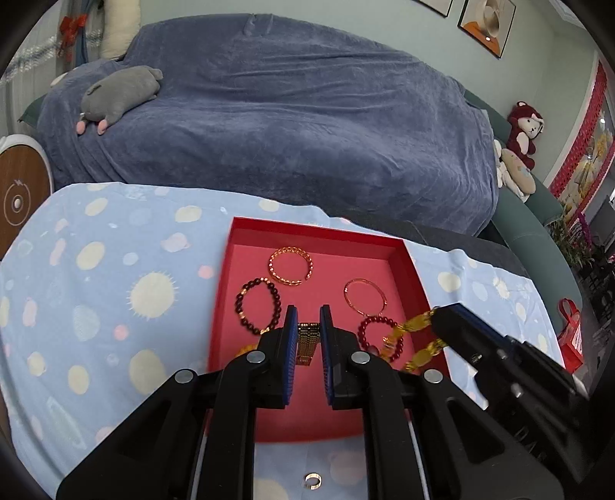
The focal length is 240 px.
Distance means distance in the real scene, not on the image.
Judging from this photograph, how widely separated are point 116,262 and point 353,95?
111.9 centimetres

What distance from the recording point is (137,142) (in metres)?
0.606

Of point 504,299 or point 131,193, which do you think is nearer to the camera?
point 131,193

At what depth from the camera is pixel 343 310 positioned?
0.933 feet

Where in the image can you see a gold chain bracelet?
(308, 342)

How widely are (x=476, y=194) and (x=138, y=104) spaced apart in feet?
5.348

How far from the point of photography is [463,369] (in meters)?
0.248

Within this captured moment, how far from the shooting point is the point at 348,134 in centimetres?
83.6

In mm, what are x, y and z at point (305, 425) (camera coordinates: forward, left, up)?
(183, 2, -171)

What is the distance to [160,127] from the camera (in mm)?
627

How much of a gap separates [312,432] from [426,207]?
3.126 feet

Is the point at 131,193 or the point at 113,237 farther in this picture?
the point at 131,193

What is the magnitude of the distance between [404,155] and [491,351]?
3.149ft

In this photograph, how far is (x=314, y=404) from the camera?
0.201 m

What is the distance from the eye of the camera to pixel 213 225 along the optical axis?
32.8 centimetres

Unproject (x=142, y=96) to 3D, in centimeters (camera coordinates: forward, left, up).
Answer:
(68.5, 72.9, 67.6)

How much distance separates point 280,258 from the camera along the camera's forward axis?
31.2cm

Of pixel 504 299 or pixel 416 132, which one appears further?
pixel 416 132
